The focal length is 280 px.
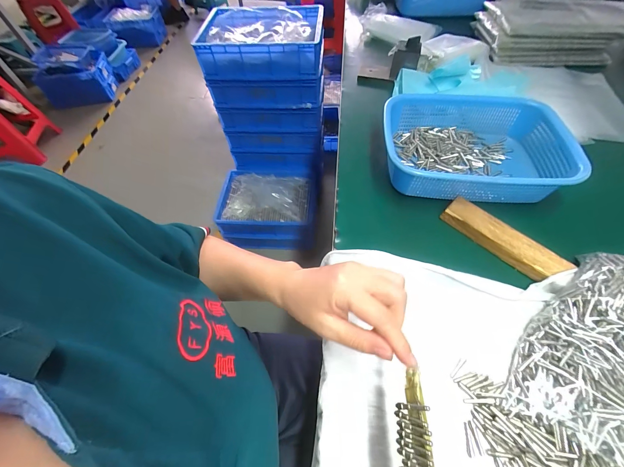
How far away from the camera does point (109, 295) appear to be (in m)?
0.18

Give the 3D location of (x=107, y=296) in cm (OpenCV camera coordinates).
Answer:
(-12.9, 4.0, 17.5)

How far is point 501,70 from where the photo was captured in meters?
0.66

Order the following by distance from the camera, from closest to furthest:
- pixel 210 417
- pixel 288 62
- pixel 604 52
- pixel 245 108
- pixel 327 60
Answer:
pixel 210 417, pixel 604 52, pixel 288 62, pixel 245 108, pixel 327 60

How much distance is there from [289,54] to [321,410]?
3.080 feet

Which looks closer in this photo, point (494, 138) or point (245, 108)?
point (494, 138)

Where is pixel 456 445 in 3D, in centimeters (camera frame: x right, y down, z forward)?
(14.8, 21.7, 28.4)

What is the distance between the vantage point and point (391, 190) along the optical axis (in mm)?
481

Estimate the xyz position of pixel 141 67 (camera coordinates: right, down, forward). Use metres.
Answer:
(-1.367, -1.336, 2.237)

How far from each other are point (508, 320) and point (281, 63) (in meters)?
0.92

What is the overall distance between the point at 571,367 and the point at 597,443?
2.59 inches

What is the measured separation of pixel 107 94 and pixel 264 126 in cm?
155.9

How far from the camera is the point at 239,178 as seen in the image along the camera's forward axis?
126.0cm

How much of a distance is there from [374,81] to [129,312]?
68.7cm

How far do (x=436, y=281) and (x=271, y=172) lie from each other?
3.304ft

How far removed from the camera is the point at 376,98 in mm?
619

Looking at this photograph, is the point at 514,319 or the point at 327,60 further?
the point at 327,60

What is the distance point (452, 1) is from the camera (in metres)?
0.81

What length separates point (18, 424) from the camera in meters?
0.12

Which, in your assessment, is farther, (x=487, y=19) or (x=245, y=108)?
(x=245, y=108)

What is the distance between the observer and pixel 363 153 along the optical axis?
1.734ft

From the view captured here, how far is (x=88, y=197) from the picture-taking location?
19.3 cm

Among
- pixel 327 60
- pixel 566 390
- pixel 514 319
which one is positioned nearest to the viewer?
pixel 566 390
